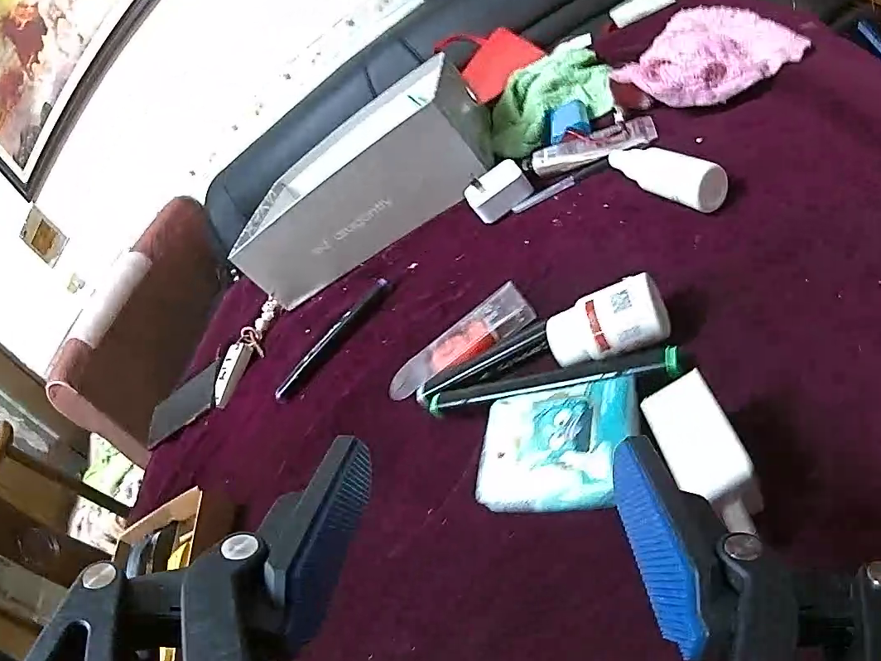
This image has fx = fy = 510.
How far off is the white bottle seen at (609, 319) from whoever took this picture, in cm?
The white bottle seen at (609, 319) is at a depth of 23.4 centimetres.
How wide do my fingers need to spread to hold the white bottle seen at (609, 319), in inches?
The white bottle seen at (609, 319) is roughly 1.2 inches across.
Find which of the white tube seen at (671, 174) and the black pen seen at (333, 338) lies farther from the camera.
Of the white tube seen at (671, 174) and the black pen seen at (333, 338), the one farther from the camera is the black pen.
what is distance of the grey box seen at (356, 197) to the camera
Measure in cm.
Looking through the camera, the grey box seen at (356, 197) is about 45.1 centimetres away.
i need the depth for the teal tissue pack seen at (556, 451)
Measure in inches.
From the lens, the teal tissue pack seen at (556, 451) is about 8.5 inches away.
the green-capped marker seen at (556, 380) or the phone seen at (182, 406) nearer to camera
Comparing how far the green-capped marker seen at (556, 380) and the phone seen at (182, 406) are from the camera, the nearer is the green-capped marker.
